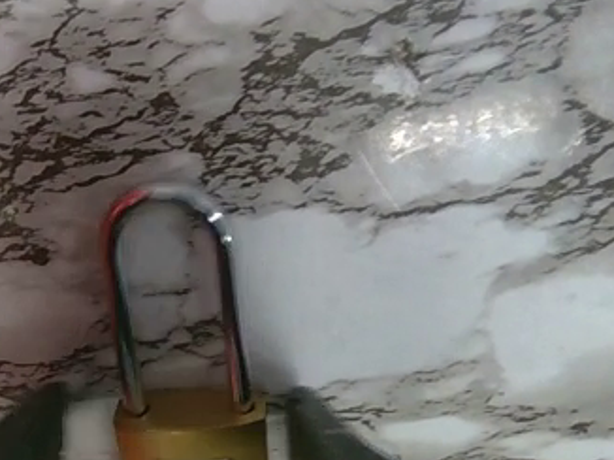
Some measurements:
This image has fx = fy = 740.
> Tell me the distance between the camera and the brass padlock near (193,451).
About 5 in.
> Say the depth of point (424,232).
About 5 in.
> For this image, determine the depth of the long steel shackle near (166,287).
About 5 in.
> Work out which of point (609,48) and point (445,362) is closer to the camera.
Point (609,48).
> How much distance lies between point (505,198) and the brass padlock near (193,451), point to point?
About 3 in.
